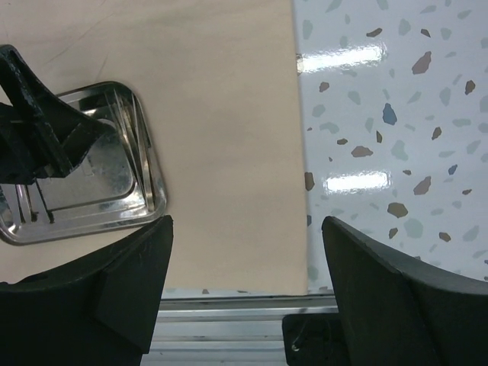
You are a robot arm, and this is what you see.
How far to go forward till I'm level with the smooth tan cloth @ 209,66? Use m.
0.209 meters.
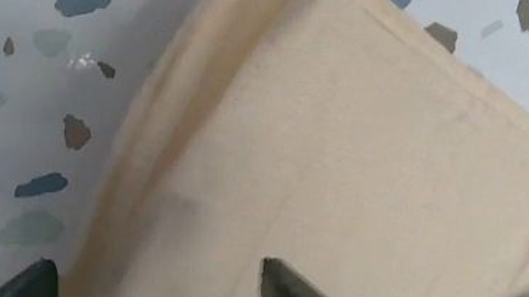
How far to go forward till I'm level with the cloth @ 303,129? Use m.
0.061 meters.
